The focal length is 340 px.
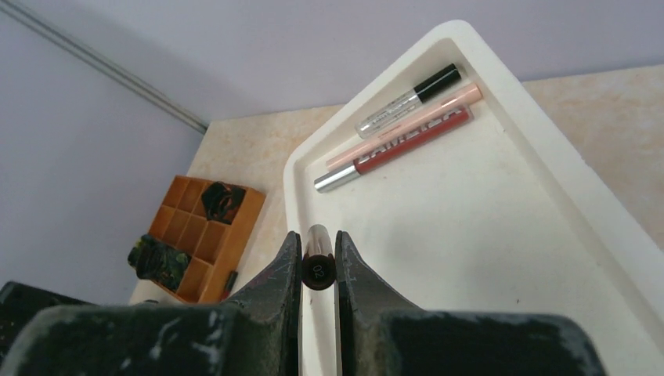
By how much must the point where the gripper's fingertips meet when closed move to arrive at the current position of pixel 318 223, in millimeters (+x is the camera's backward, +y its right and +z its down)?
(-136, -8, 7)

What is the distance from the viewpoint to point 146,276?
755 mm

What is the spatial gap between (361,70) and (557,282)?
50.4 centimetres

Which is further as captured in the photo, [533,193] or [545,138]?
[533,193]

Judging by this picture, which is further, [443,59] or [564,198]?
[443,59]

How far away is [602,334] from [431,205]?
0.11 meters

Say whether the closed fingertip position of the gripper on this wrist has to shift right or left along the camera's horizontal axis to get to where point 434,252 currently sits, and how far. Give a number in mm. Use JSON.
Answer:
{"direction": "right", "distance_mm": 69}

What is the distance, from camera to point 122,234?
3.000 ft

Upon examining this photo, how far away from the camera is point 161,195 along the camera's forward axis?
99.1 cm

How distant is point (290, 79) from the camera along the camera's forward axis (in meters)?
0.69

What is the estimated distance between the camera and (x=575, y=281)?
0.549 feet

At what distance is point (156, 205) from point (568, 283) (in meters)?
1.03

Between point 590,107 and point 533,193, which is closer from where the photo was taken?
point 533,193

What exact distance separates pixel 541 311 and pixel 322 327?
0.14 meters

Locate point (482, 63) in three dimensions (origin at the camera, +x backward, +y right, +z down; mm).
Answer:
(-208, 93, -79)

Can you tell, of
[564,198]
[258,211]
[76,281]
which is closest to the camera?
[564,198]

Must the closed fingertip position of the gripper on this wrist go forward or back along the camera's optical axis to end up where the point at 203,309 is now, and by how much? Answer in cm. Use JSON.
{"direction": "back", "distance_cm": 11.6}

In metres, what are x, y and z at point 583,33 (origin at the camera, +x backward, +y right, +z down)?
(-0.403, 0.303, -0.189)

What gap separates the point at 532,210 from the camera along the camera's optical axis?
0.632ft

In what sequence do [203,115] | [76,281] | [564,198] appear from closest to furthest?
[564,198] → [76,281] → [203,115]

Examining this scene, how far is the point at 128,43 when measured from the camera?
751 millimetres

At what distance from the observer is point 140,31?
693mm

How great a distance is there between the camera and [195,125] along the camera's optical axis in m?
1.04

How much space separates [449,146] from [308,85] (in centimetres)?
50.4

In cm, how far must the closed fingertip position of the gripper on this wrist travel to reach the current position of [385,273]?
9.7

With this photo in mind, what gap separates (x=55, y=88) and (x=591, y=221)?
3.386 feet

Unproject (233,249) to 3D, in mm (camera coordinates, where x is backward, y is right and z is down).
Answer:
(-680, -198, 119)
